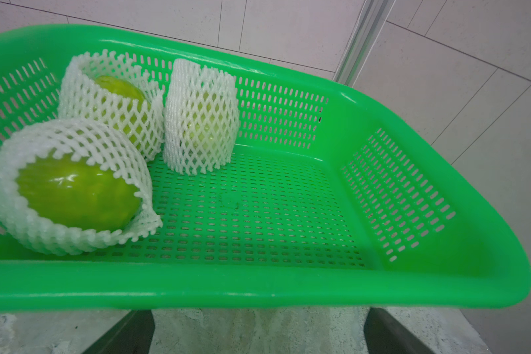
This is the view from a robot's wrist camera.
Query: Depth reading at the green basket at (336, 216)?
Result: The camera depth at the green basket is 25.3 cm.
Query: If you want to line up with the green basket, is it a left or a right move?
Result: The lateral correction needed for the green basket is to the right.
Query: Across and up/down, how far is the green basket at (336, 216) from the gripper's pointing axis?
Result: Aligning the claw with the green basket at (336, 216) in the gripper's frame takes 8.8 cm right and 5.0 cm down.
